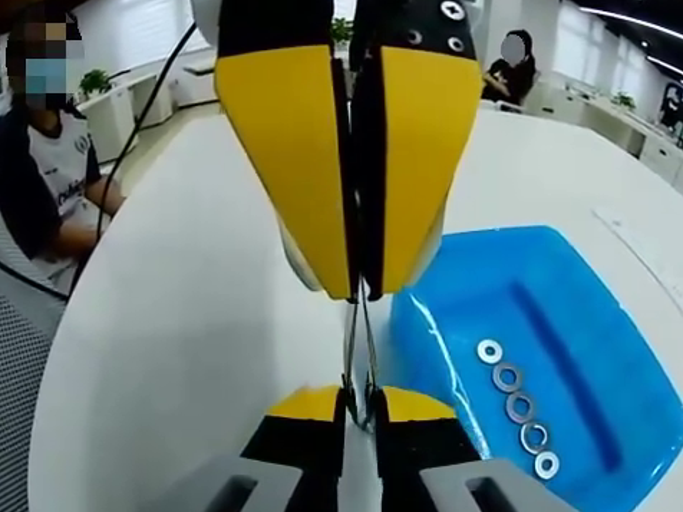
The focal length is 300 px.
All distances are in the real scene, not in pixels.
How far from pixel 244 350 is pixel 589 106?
123.33 inches

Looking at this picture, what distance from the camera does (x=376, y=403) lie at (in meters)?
0.093

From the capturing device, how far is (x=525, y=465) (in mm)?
102

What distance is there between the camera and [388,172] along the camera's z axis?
5.2 centimetres

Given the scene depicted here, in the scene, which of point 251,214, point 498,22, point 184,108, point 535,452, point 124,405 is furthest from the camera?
point 184,108

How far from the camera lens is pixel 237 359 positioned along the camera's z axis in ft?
0.521

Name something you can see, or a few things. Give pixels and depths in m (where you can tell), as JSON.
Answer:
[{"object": "slim tweezers", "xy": [370, 347]}, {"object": "blue container", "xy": [604, 333], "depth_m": 0.119}]

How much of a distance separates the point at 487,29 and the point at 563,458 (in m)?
4.449

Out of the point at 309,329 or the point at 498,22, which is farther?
the point at 498,22

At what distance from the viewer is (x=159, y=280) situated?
20.3cm

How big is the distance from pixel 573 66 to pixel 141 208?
5442 millimetres

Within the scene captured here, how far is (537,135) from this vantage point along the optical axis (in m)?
0.504

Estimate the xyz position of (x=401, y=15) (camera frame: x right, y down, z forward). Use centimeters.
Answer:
(1.1, -4.8, 4.5)

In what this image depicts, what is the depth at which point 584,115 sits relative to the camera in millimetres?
1878

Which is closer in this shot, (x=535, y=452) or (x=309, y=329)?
(x=535, y=452)

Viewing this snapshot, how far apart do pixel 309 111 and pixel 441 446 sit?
0.271ft

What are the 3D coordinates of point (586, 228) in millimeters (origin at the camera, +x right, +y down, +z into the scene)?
(270, -30, 255)

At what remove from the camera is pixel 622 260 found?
0.708 feet
